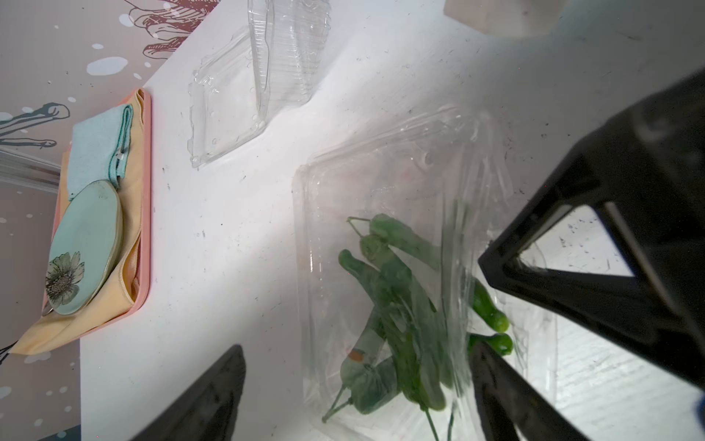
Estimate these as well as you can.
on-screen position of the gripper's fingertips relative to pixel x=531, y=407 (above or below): above
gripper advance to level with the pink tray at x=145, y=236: 0.243 m
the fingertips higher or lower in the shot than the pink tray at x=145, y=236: lower
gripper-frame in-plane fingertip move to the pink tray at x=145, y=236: left: 0.296 m and down: 0.097 m
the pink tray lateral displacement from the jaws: left: 0.296 m
